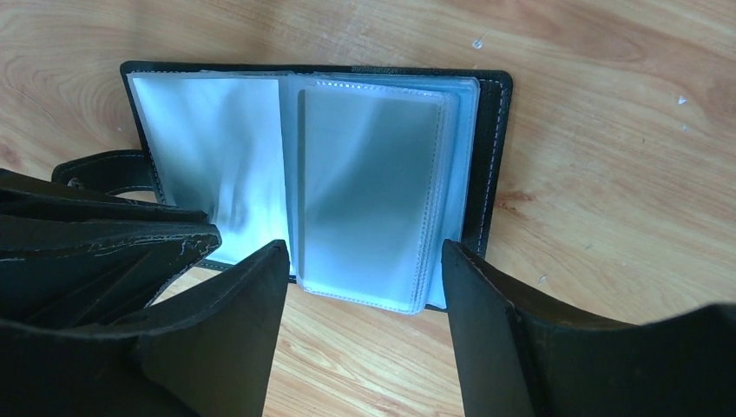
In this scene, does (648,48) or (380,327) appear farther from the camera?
(380,327)

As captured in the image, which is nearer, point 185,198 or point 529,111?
point 529,111

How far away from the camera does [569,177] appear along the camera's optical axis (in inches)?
5.48

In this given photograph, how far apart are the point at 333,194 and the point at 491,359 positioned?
8.5cm

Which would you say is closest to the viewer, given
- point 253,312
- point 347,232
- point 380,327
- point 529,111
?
point 253,312

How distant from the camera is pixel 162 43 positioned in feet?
0.514

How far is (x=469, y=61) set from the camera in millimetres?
132

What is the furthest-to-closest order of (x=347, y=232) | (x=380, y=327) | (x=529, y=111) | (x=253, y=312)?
(x=380, y=327) > (x=347, y=232) > (x=529, y=111) > (x=253, y=312)

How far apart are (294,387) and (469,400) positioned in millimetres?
145

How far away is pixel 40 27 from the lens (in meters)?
0.168

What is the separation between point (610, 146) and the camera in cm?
13.2

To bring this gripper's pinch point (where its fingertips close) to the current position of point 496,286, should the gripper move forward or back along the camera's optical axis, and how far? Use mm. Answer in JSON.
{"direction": "back", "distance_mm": 54}

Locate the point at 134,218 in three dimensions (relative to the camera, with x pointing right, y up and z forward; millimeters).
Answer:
(-92, -5, 148)

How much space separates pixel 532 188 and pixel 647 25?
0.204 feet

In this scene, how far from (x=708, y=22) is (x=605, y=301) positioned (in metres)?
0.105

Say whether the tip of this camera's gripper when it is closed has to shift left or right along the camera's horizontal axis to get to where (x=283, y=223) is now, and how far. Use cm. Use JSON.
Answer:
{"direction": "left", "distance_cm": 3.1}

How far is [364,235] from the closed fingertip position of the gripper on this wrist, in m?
0.010

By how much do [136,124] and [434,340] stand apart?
0.172 meters

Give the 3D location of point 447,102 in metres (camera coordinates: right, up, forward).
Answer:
(0.028, 0.035, 0.125)

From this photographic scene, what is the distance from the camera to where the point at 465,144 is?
0.437 ft

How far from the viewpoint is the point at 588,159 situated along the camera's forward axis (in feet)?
0.443

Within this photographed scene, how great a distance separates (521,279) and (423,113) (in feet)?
0.280

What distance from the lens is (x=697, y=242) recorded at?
0.137m

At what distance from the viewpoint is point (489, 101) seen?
0.427 ft

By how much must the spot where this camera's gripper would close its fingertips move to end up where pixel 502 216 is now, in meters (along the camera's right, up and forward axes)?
(0.062, 0.014, 0.002)

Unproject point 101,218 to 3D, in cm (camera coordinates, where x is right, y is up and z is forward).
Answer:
(-9.8, -0.5, 13.8)

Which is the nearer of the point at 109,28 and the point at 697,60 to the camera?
the point at 697,60
